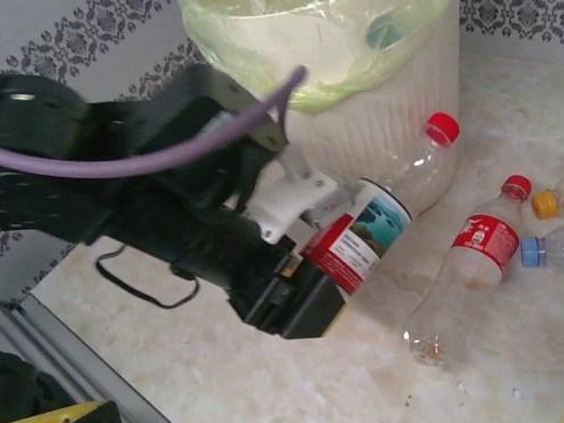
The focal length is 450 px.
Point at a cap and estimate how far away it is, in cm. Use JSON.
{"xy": [441, 128], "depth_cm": 44.4}
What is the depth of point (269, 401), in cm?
48.3
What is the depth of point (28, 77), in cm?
24.6
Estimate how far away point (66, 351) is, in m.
0.601
